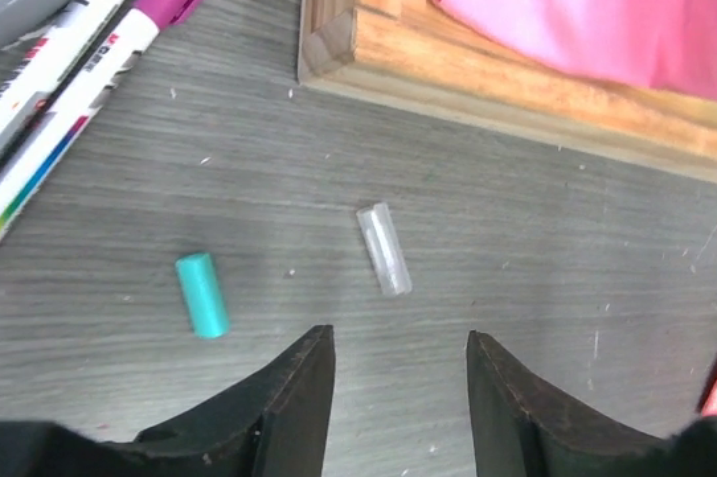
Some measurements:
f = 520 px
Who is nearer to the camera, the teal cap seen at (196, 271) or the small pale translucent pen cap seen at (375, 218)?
Going with the teal cap.

